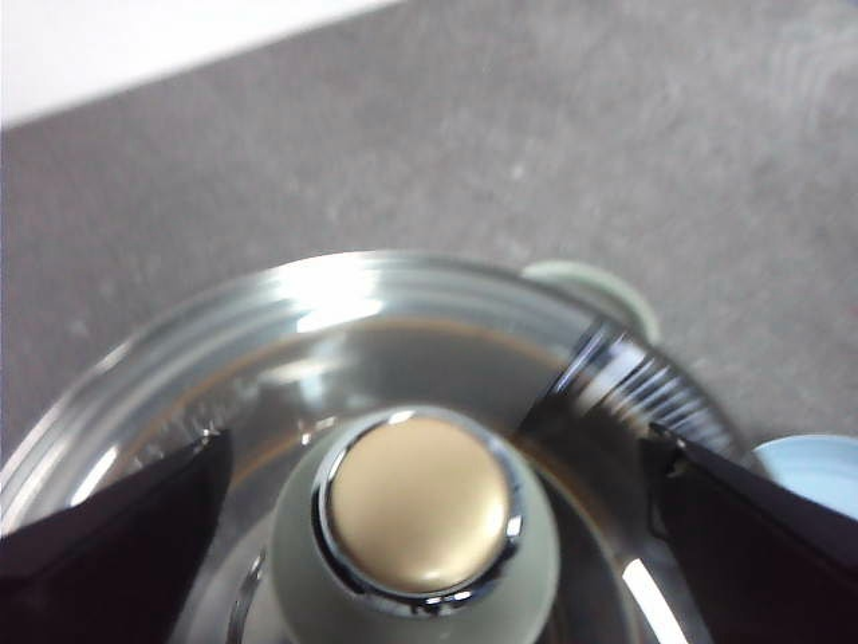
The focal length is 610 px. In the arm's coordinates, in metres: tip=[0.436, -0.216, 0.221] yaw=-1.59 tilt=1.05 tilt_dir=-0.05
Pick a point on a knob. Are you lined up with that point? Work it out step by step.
Knob: pixel (418, 515)
Where the gripper would land if lowered straight down: (437, 469)
Gap right in the picture ≈ -0.004 m
Gap up in the picture ≈ -0.011 m
Picture right, in the arm's axes = (cos(yaw), sin(yaw)) = (cos(-1.59), sin(-1.59)) = (-0.019, -1.000)
Picture up, in the arm's axes = (-sin(yaw), cos(yaw)) = (1.000, -0.019)
Move = gap right · picture right + gap up · picture up = -0.004 · (-0.019, -1.000) + (-0.011) · (1.000, -0.019) = (-0.011, 0.004) m
Target = tip + move = (0.436, -0.216) + (-0.011, 0.004) = (0.425, -0.212) m
Length of the move = √((-0.011)² + 0.004²) = 0.012 m
Lined up (within 0.02 m)? 0.012 < 0.02, so yes
